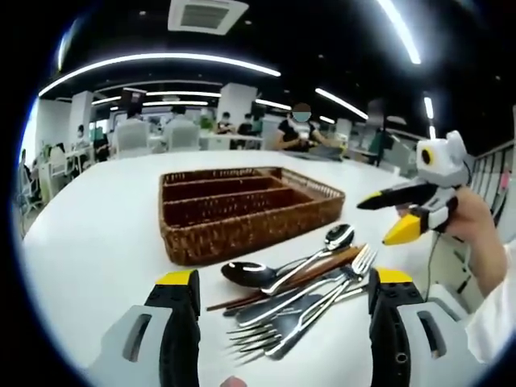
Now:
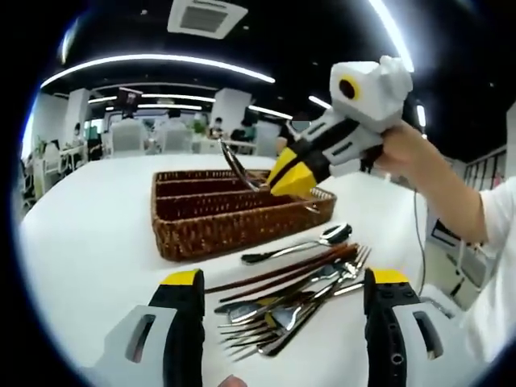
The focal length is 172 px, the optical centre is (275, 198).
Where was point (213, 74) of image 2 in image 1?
[217, 70]
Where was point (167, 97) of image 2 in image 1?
[172, 95]
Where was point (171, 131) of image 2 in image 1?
[177, 128]
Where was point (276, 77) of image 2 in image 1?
[282, 71]
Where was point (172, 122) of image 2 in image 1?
[178, 119]
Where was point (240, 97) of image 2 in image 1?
[246, 91]
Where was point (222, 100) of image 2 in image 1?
[227, 95]
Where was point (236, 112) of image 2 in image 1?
[243, 106]
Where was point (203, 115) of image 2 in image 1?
[209, 110]
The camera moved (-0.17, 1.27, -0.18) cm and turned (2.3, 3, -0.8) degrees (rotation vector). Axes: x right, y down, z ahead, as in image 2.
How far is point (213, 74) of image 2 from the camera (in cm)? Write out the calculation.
Same point in image 1: (217, 70)
Lens distortion: too large to triangulate
Depth by eye ~ 287.9 cm
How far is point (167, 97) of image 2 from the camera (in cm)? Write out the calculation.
Same point in image 1: (172, 95)
Lens distortion: too large to triangulate
Depth by eye ~ 309.7 cm
